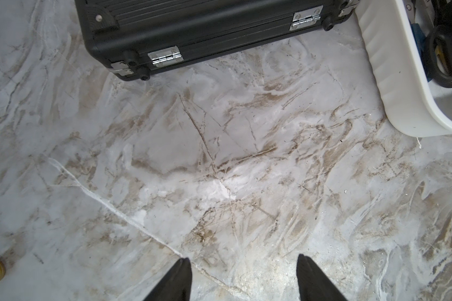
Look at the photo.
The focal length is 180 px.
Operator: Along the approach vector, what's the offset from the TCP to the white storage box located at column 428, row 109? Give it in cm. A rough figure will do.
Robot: About 10 cm.
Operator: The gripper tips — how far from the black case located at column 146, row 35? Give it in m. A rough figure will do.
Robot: Around 0.20 m to the black case located at column 146, row 35.
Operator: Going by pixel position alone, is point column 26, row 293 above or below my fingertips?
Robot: Point column 26, row 293 appears below the fingertips in the picture.
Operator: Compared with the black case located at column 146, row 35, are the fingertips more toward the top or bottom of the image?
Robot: The fingertips are nearer the bottom of the image than the black case located at column 146, row 35.
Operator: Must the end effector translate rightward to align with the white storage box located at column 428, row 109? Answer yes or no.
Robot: Yes
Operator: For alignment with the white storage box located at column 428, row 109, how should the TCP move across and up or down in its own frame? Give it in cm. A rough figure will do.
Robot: Aligning the claw with the white storage box located at column 428, row 109 in the gripper's own frame takes 17 cm to the right and 5 cm up.
